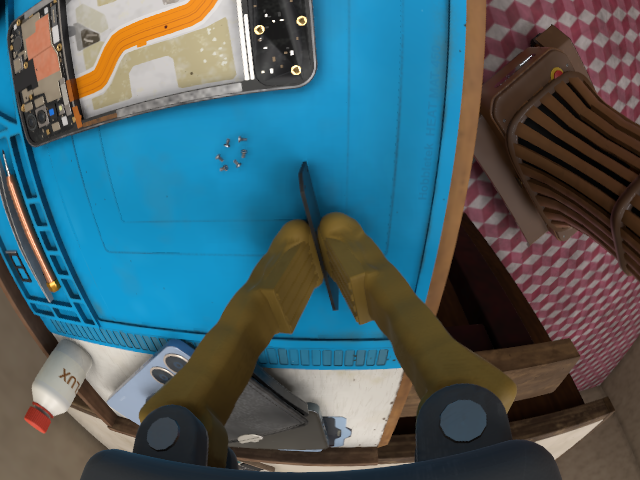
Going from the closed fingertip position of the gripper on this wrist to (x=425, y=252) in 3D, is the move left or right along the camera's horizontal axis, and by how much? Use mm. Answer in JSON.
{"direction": "right", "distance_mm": 49}

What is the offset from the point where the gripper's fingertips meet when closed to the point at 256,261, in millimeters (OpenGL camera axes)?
(-32, -9, -17)

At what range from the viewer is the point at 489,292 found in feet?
1.158

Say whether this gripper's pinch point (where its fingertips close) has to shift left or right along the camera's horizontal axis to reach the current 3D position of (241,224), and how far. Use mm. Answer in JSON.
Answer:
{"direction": "left", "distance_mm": 37}

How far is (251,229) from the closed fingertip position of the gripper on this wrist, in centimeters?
3.4

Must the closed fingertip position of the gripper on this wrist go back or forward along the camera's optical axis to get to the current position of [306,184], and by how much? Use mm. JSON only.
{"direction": "back", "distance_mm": 19}

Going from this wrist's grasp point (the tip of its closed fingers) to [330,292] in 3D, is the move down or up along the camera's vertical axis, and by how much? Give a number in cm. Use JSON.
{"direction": "down", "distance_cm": 2.1}

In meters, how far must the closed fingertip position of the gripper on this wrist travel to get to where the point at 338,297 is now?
0.033

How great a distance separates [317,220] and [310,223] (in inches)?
0.47

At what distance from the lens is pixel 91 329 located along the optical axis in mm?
195

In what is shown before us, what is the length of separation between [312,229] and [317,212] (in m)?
0.016

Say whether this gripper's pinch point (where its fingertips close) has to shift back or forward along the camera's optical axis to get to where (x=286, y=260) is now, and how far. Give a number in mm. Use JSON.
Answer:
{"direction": "back", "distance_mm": 25}

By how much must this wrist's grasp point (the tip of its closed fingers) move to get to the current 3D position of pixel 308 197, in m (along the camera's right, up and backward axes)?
(-0.005, 0.017, 0.019)

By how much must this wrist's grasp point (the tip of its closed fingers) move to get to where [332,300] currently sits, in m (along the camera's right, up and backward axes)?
(0.005, -0.025, -0.001)

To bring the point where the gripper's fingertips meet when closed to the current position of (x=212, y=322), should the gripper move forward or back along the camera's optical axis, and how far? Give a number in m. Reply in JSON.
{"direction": "forward", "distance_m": 0.042}

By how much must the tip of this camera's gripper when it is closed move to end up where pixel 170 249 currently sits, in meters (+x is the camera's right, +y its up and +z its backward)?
(-0.078, -0.003, -0.015)

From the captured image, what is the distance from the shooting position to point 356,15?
0.309 ft

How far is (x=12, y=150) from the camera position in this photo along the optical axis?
114mm

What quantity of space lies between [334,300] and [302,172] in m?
0.059

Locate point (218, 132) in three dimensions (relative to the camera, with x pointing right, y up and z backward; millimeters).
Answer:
(-41, 44, -119)
